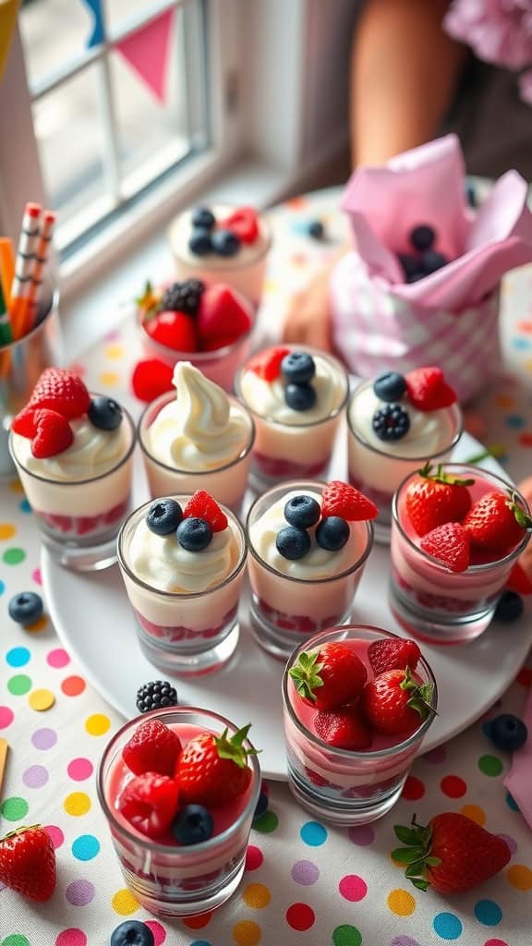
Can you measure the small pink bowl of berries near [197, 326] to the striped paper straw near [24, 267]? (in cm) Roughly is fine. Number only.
10
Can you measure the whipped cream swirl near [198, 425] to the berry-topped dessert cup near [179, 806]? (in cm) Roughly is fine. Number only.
19
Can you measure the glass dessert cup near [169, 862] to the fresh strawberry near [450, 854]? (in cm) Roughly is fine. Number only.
12
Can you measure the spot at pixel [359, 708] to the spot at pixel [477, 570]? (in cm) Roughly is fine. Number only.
9
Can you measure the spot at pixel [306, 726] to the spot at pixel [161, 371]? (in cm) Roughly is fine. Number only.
23
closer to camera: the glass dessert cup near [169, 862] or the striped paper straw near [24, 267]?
glass dessert cup
